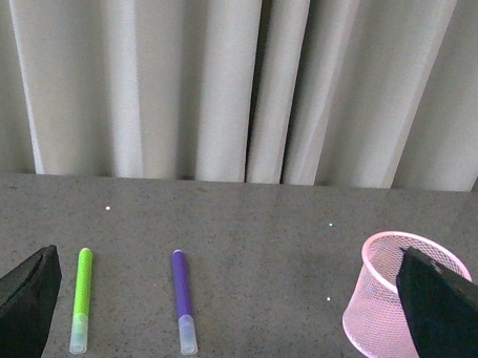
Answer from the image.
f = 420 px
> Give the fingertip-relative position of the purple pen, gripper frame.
0.015 m left, 0.263 m down, 0.271 m forward
